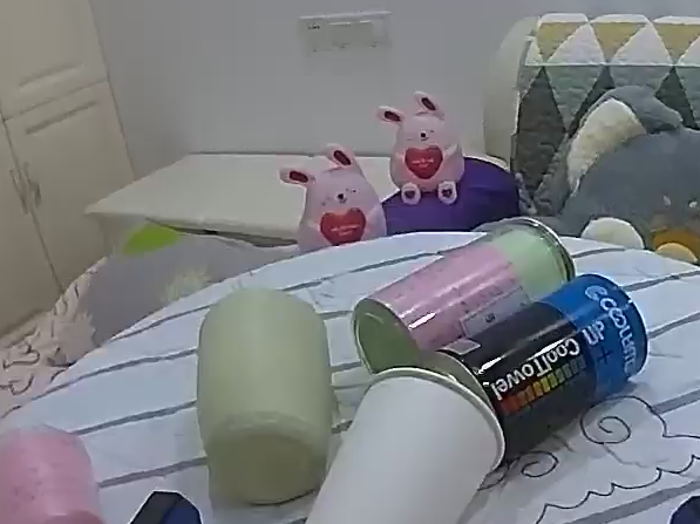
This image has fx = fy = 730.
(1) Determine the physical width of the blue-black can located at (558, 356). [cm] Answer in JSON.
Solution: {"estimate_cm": 6.0}
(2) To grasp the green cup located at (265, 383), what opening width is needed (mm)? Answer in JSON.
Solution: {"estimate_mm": 70}
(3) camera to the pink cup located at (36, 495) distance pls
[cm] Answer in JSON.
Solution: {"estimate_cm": 29.5}
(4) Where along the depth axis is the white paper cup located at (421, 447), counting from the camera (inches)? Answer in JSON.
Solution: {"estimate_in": 11.7}
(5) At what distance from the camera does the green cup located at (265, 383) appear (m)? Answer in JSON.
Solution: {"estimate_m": 0.348}
